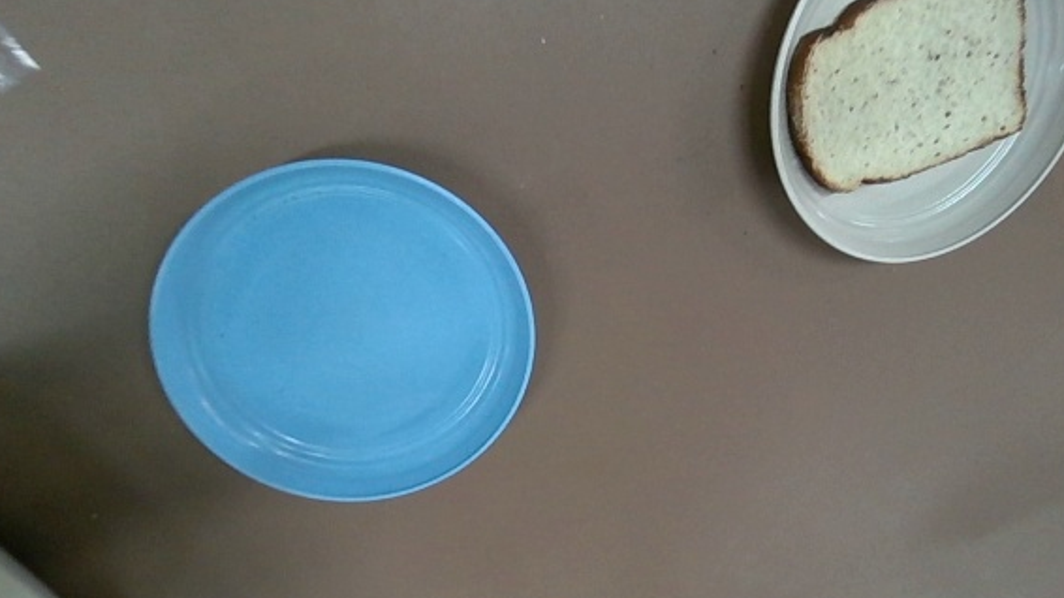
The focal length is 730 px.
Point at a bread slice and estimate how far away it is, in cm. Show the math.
Pixel: (908, 85)
Endpoints: (792, 138), (1026, 21)
Size in pixels = √((1026 - 792)² + (138 - 21)²) = 262 px
True size ≈ 13.8 cm
Distance from the camera = focal length · true size / size in pixels = 730 · 13.8 / 262 = 38.5 cm
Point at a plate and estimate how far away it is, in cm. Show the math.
Pixel: (344, 318)
Endpoints: (151, 330), (532, 330)
Size in pixels = 532 - 151 = 381 px
True size ≈ 19.9 cm
Distance from the camera = focal length · true size / size in pixels = 730 · 19.9 / 381 = 38.1 cm
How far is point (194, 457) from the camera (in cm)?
42.7
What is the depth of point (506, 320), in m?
0.415
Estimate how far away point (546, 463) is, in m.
0.480
